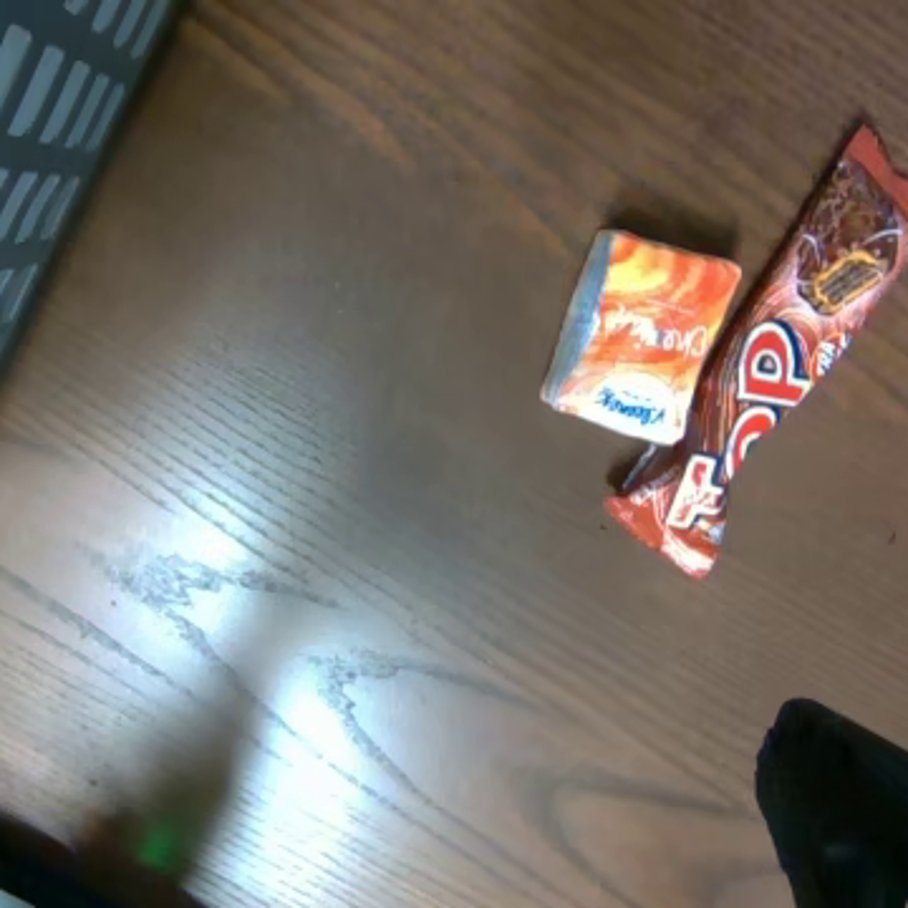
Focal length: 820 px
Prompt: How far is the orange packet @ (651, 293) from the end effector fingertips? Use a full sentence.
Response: The orange packet @ (651, 293) sits 25.8 cm from the gripper's fingertips.

